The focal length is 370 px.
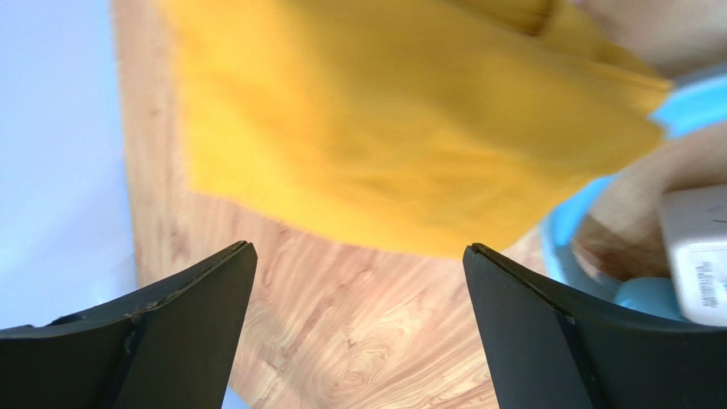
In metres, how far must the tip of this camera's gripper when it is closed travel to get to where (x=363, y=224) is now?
0.103

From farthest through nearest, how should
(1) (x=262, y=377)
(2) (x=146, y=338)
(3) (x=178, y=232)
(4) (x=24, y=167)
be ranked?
(1) (x=262, y=377), (3) (x=178, y=232), (4) (x=24, y=167), (2) (x=146, y=338)

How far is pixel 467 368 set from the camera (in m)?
0.406

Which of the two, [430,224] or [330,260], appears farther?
[330,260]

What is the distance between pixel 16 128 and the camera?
47.7 centimetres

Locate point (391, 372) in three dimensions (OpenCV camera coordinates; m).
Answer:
(0.044, 0.229, 0.494)

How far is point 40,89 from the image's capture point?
1.532ft

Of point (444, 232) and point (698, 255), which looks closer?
point (698, 255)

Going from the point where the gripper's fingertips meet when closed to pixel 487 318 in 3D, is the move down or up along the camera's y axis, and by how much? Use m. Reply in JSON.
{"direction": "down", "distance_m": 0.021}

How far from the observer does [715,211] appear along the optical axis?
0.186 metres

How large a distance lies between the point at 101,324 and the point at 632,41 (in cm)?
26.0

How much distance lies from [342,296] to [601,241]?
303mm

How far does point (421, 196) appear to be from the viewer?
226mm

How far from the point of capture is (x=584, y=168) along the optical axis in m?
0.192

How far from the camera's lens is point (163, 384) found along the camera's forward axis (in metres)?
0.081

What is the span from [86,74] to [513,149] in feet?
1.861

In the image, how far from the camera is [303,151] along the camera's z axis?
215 mm

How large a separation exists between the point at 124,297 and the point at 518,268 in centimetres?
10.4

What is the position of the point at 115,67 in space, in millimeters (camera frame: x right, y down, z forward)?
(-348, -194, 517)

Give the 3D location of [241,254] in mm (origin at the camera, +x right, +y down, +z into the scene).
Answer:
(-43, 19, 133)

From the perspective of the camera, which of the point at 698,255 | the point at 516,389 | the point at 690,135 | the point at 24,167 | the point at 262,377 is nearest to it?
the point at 516,389

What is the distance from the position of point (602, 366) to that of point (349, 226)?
0.657 ft

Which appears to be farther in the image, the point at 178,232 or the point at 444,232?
the point at 178,232

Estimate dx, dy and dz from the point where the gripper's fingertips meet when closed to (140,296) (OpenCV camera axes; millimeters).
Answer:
(-53, 6, -61)

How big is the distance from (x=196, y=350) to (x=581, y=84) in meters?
0.191

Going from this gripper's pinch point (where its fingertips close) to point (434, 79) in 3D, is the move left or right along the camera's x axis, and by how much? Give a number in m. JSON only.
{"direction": "right", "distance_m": 0.038}

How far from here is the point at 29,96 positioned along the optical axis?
46.2 cm
